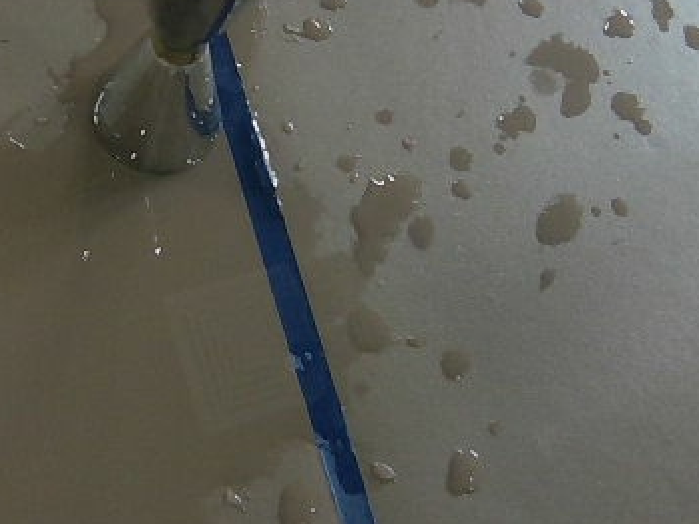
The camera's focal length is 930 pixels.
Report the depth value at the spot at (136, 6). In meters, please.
0.294 m
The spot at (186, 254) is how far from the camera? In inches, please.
11.0 in
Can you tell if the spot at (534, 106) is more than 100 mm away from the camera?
yes
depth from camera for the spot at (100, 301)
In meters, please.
0.267 m
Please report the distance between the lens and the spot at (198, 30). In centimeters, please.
21.2 cm
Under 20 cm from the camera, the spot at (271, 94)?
no
